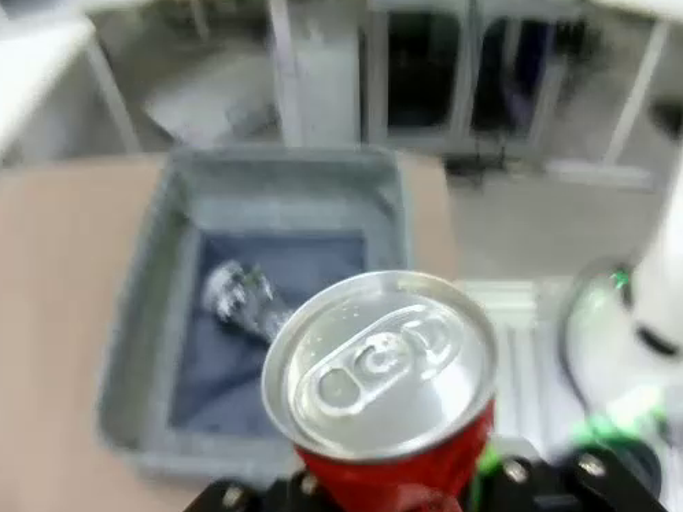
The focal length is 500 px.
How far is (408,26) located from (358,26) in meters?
0.146

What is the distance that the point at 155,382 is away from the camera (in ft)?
1.283

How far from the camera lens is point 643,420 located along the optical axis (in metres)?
0.467

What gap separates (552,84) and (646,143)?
805mm

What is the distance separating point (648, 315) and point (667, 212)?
9.5 centimetres

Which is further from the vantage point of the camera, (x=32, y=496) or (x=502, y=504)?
(x=32, y=496)

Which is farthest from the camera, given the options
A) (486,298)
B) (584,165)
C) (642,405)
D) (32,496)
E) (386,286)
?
(584,165)

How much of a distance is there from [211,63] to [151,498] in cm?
218.6

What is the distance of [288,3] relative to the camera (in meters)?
1.272

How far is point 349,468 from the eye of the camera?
0.084 metres

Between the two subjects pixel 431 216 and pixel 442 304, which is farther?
pixel 431 216

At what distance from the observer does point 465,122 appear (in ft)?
5.121

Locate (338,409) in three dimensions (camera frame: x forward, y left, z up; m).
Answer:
(0.092, 0.000, -0.029)

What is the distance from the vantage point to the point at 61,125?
1.851 meters

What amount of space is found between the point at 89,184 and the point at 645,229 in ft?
5.697

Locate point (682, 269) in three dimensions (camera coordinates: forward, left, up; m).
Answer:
(0.340, -0.278, -0.007)

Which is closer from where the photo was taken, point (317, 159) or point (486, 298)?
point (317, 159)

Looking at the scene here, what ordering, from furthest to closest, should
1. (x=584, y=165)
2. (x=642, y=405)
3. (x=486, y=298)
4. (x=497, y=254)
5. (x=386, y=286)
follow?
(x=584, y=165) → (x=497, y=254) → (x=486, y=298) → (x=642, y=405) → (x=386, y=286)

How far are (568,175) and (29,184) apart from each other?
67.88 inches

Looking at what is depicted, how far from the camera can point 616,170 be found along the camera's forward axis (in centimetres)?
173.0

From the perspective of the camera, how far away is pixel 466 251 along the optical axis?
1524mm

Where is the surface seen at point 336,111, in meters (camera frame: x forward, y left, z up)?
(1.637, 0.012, 0.487)

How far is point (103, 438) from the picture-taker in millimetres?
285
